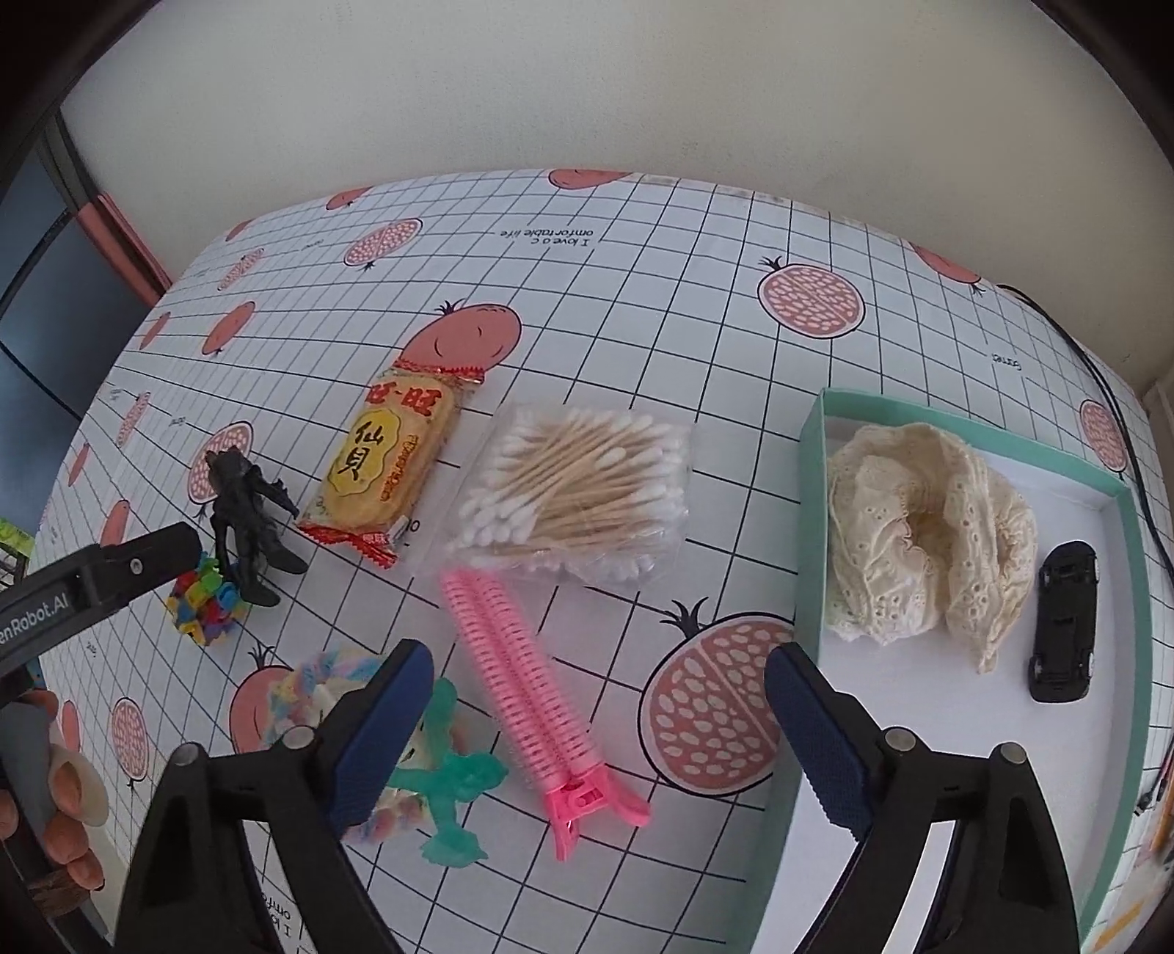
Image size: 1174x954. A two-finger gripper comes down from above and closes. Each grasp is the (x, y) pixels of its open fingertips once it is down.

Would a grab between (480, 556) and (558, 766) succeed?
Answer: No

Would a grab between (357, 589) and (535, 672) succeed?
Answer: No

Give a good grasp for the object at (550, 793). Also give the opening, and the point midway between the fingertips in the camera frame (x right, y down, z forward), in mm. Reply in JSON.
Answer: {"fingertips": [[403, 618], [613, 629]], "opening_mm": 79, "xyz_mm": [-33, 38, 152]}

